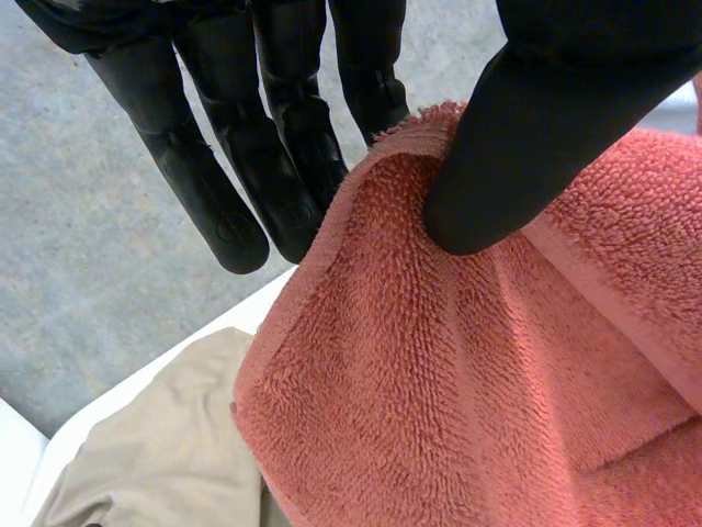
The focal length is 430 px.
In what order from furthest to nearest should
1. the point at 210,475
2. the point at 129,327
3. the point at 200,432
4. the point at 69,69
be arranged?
the point at 129,327, the point at 69,69, the point at 200,432, the point at 210,475

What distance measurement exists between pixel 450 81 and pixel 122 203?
559mm

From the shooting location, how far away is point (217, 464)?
0.28 meters

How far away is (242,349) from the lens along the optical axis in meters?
0.38

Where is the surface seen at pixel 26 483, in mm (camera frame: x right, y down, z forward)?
(-378, 252, 498)

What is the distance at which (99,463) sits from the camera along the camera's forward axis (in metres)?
0.32

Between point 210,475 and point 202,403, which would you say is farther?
point 202,403

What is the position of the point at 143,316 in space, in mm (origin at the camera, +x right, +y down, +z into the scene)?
(-296, 70, 607)

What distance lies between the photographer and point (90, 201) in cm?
54.9

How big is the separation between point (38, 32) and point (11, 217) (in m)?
0.22

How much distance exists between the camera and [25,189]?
51.7cm

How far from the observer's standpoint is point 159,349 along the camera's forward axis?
626 mm

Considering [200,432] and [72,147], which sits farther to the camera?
[72,147]

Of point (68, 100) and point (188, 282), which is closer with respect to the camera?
point (68, 100)

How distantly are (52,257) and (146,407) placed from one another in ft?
1.01

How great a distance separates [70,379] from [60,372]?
16mm

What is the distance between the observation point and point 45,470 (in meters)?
0.52

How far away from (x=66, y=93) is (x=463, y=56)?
0.60 metres

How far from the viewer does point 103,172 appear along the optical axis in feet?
1.80

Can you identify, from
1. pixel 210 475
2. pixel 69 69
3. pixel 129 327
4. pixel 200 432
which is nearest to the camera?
pixel 210 475

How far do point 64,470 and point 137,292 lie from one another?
30.8 cm

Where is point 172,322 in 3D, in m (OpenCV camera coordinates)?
(-0.261, 0.080, 0.626)

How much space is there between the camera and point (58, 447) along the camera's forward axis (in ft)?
1.80
